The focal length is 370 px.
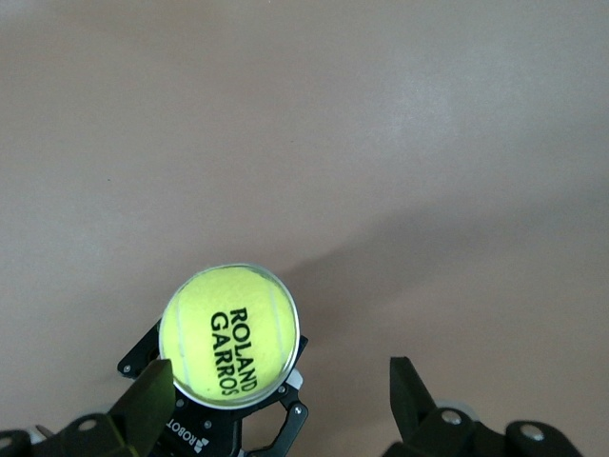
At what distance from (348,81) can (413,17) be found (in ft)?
0.299

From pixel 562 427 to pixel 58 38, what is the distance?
2.310 ft

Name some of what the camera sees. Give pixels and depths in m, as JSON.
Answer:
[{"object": "can", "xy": [283, 296], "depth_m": 0.205}, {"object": "tennis ball", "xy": [229, 335], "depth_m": 0.192}]

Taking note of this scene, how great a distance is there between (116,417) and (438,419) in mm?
96

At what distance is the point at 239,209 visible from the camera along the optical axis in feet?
1.321

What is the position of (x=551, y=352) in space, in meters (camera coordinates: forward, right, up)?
(0.407, 0.273, -0.137)

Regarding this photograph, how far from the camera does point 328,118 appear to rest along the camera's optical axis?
0.388m

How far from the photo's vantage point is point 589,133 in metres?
0.380

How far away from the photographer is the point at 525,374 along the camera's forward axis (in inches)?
16.18

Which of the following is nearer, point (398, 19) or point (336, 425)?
point (398, 19)

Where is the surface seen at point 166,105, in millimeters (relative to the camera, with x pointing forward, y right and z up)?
(393, -151, 134)

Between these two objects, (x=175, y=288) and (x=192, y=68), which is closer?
(x=192, y=68)

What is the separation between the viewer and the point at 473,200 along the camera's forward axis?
15.42 inches

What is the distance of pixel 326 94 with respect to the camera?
15.19 inches

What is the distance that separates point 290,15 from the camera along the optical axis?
1.243 ft

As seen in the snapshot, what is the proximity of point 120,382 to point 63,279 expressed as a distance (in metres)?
0.137

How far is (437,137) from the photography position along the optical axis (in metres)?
0.386
